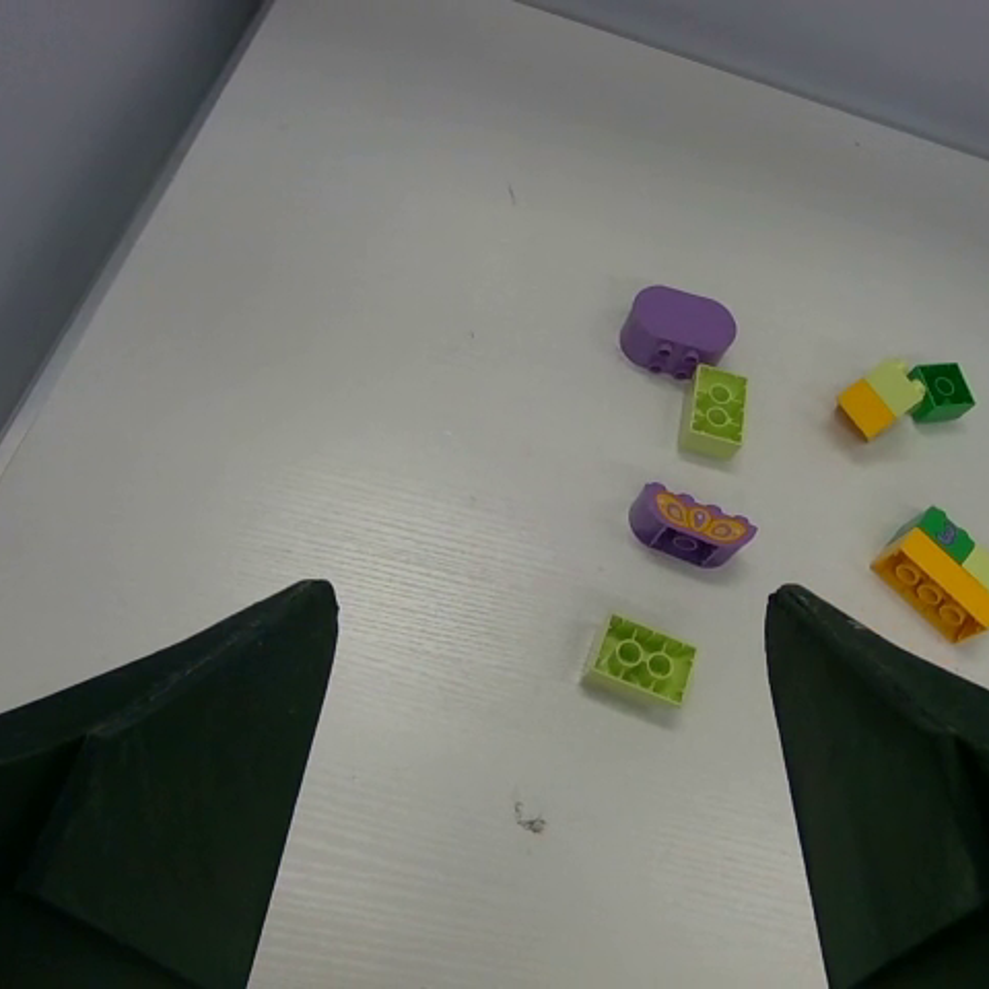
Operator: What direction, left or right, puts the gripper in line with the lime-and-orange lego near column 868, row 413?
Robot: right
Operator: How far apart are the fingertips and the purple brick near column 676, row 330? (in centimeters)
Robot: around 33.8 cm
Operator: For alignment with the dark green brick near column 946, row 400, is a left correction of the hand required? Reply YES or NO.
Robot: NO
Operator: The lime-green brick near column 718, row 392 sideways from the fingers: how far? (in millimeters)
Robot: right by 86 mm
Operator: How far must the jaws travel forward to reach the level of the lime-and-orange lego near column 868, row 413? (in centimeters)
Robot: around 25.7 cm
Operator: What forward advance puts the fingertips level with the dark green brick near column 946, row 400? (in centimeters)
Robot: around 29.0 cm
